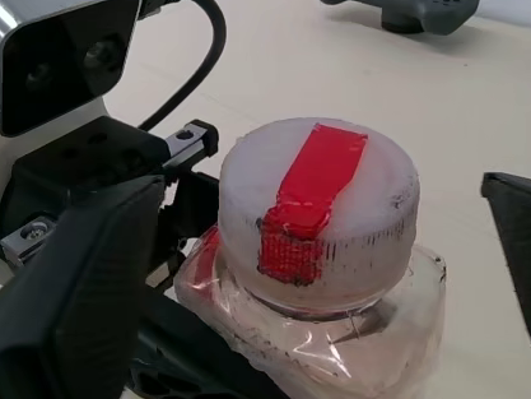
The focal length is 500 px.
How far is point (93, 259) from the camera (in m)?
0.067
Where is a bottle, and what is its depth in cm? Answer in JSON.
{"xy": [312, 277], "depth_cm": 8.7}
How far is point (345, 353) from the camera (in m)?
0.096
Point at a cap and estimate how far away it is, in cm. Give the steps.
Location: (321, 191)
Edge pixels: (219, 216), (415, 216)
Apparent size = 415 - 219 = 196 px
Physical size ~ 3.6 cm
Depth = focal length * physical size / apparent size = 500 * 3.6 / 196 = 9.2 cm
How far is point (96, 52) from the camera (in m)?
0.132
